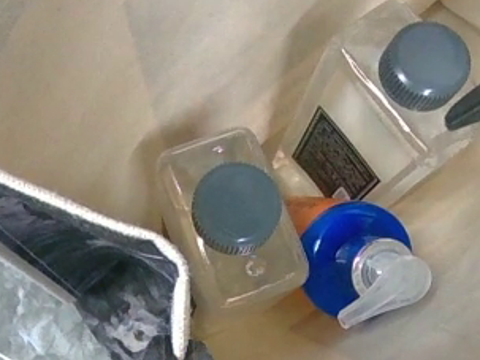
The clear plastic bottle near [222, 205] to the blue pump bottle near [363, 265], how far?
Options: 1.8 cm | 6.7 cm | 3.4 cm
6.7 cm
